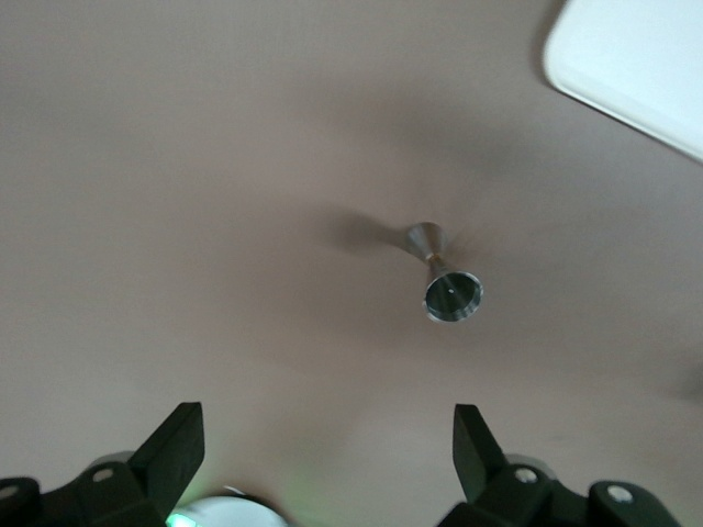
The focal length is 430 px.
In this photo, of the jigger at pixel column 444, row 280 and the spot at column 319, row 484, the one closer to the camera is the jigger at pixel column 444, row 280.
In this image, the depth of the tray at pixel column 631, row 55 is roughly 0.365 m.
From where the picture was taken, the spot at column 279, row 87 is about 0.363 m away.
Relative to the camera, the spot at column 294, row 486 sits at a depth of 0.620 m.
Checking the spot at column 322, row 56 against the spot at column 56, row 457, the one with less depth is the spot at column 322, row 56.
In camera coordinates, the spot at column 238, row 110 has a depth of 0.370 m.
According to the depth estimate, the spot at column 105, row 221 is 0.411 m from the camera.
